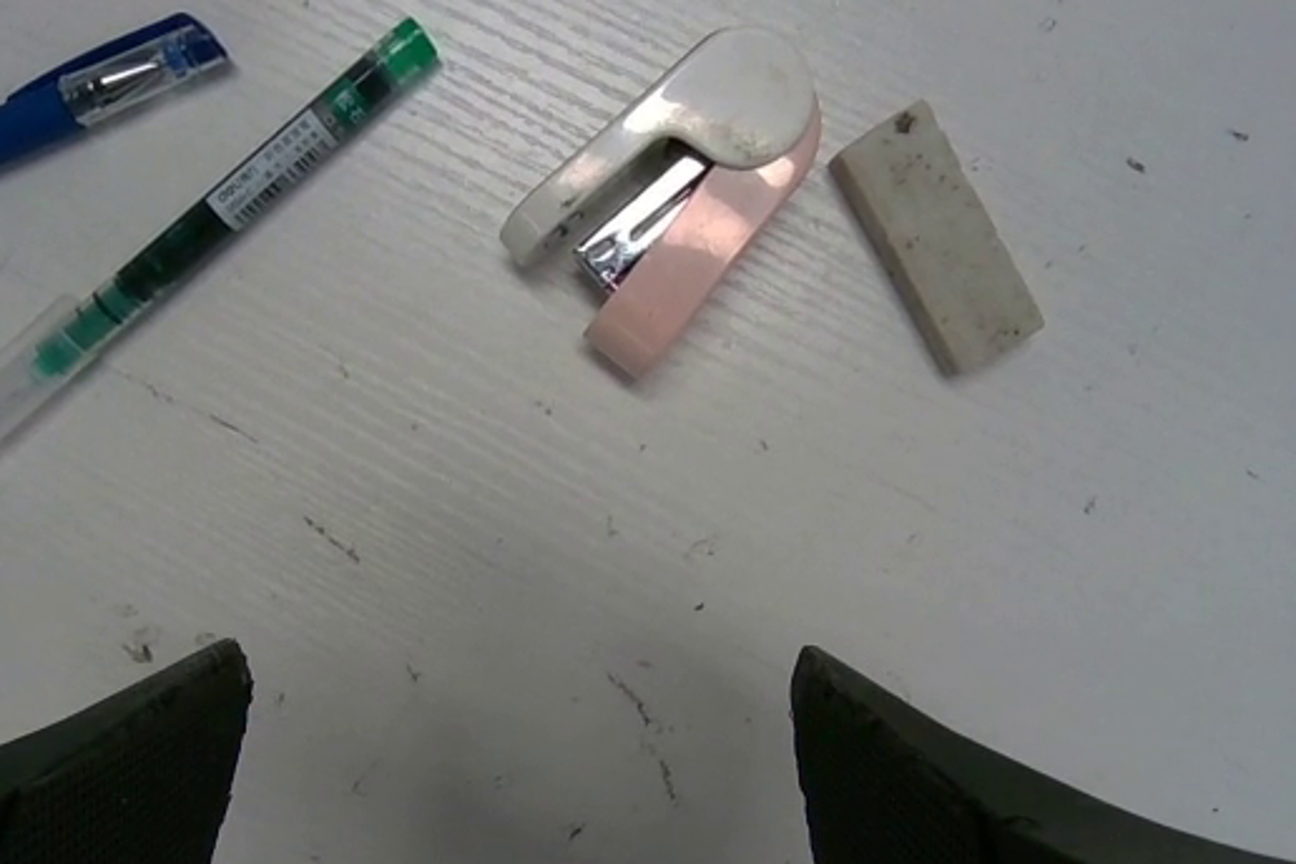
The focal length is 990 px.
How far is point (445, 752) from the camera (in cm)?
23.9
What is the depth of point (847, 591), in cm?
22.8
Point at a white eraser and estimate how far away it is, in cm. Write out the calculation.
Pixel: (900, 177)
Edge pixels: (875, 129), (1000, 355)
Span in the image = √((1000 − 875)² + (355 − 129)²) = 258 px
Real span ≈ 5.4 cm
Depth = focal length × real span ÷ span in the image = 990 × 5.4 ÷ 258 = 20.7 cm
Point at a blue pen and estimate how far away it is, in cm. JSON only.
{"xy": [119, 76], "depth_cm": 20.9}
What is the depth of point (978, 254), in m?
0.204
